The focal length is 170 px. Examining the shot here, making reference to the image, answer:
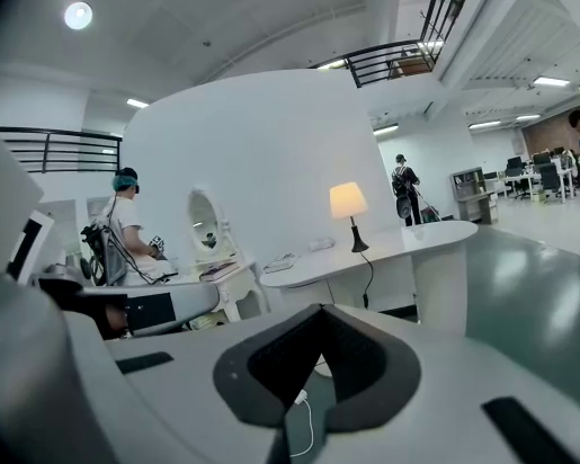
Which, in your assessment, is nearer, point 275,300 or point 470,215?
point 275,300

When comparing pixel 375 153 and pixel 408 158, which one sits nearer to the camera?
pixel 375 153

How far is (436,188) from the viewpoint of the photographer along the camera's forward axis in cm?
281.8

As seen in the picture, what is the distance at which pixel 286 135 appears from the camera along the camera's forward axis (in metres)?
1.245

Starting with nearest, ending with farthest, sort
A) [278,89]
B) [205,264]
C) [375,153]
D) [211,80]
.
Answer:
[375,153]
[278,89]
[205,264]
[211,80]

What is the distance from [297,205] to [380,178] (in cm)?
64.5

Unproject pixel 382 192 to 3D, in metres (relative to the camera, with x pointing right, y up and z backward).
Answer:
(0.634, 0.278, -1.047)

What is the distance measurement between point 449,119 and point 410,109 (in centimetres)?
111.5

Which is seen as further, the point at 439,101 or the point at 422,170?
the point at 422,170

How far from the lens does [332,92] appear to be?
104.2cm

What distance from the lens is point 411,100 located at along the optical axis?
1.841 m

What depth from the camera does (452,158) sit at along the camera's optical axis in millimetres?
2510

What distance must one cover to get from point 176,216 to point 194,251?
476 millimetres

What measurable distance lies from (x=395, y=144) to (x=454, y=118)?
1647mm

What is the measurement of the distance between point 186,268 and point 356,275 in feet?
5.919

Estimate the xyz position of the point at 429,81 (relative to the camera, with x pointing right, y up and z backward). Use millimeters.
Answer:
(2180, 2507, -1602)

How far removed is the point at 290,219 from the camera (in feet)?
4.466

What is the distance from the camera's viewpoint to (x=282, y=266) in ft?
3.312

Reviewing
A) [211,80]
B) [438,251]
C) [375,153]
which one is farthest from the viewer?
[211,80]

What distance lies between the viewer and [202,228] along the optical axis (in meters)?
1.817

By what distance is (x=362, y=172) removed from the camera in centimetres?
107.8

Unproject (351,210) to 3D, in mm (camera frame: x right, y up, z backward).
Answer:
(296, 106, -775)

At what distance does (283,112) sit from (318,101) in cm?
29.7
